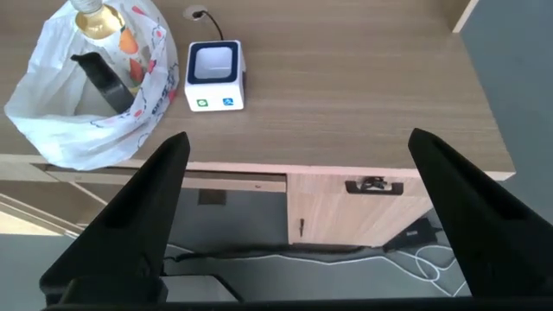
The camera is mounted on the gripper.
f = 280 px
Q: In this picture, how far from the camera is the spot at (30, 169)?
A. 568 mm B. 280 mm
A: A.
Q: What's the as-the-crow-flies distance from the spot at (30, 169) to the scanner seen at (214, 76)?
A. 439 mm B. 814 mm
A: A.
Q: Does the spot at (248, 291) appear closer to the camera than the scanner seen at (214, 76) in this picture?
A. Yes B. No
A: B.
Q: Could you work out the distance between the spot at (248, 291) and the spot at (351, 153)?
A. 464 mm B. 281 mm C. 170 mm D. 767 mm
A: D.
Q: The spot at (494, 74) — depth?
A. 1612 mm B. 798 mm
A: A.
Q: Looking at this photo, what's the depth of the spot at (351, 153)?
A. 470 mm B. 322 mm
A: A.
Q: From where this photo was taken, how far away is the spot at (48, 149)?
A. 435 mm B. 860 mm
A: A.
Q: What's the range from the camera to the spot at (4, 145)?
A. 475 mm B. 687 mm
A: A.
